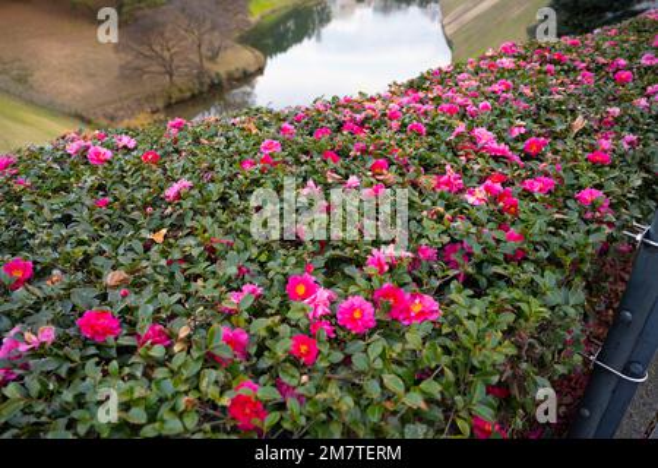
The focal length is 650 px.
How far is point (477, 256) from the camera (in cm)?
103.8
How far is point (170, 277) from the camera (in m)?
1.038
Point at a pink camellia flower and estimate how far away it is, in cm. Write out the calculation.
Location: (417, 310)
Endpoints: (391, 316), (437, 304)
Apparent size = √((437 − 391)² + (316 − 304)²) = 48 px
Physical size ≈ 6.8 cm
Distance from the camera = focal length × physical size / apparent size = 650 × 6.8 / 48 = 92.1 cm
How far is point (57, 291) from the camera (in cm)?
98.5
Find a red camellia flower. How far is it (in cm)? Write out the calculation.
Location: (247, 408)
Endpoints: (239, 386), (253, 429)
Apparent size = √((253 − 239)² + (429 − 386)²) = 45 px
Physical size ≈ 5.5 cm
Distance from the camera = focal length × physical size / apparent size = 650 × 5.5 / 45 = 79.4 cm
